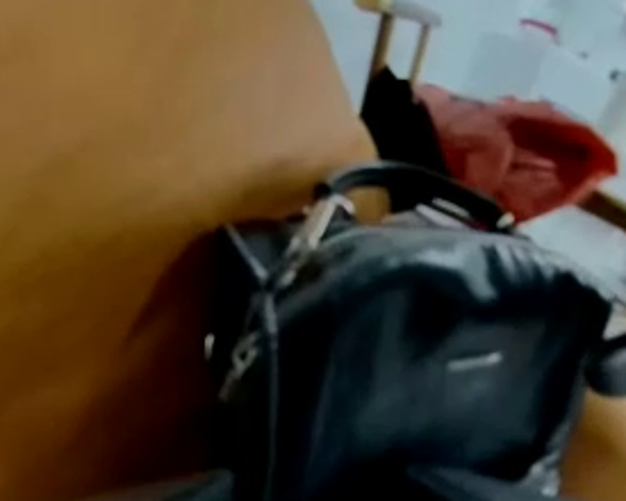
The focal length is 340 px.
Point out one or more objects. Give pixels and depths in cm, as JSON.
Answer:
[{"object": "bag", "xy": [429, 358], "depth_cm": 14.3}]

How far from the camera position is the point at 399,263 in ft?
0.418

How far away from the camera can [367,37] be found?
1.670ft

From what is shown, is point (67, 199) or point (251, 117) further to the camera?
point (251, 117)

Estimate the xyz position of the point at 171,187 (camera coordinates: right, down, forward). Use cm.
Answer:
(-6.4, -3.0, 15.1)

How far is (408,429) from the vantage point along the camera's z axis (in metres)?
0.142

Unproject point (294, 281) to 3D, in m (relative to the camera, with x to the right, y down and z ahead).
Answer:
(-0.007, 0.012, 0.130)

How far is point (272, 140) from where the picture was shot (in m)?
0.199

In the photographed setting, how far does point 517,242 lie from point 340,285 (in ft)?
0.352

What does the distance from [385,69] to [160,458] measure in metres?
0.428

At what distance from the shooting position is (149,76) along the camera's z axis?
144mm

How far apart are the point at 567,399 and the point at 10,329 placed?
0.315 metres

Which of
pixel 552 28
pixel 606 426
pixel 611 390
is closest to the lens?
pixel 611 390

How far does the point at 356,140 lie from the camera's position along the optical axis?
0.270 meters

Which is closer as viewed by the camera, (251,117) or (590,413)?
(251,117)

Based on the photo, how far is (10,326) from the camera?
0.335 ft

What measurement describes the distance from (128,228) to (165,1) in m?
0.119

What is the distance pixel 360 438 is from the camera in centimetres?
13.0
